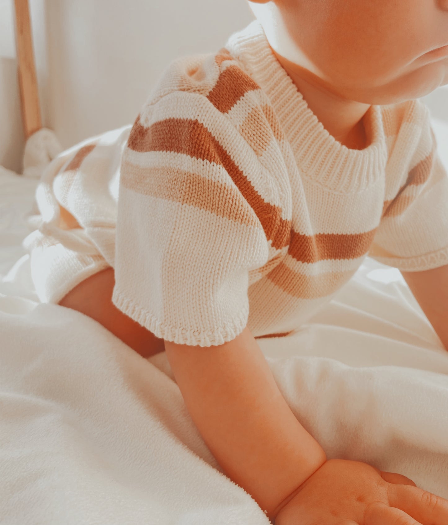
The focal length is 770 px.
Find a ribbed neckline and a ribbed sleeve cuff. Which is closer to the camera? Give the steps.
Ribbed neckline: pixel (307, 123), depth ~ 46.5 cm
Ribbed sleeve cuff: pixel (182, 331), depth ~ 40.7 cm
Comparison: 40.7 < 46.5
Closer to the camera: ribbed sleeve cuff
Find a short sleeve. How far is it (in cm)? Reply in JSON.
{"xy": [185, 224], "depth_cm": 40.8}
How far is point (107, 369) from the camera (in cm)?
44.7
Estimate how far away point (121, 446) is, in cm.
41.1
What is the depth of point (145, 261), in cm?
42.9
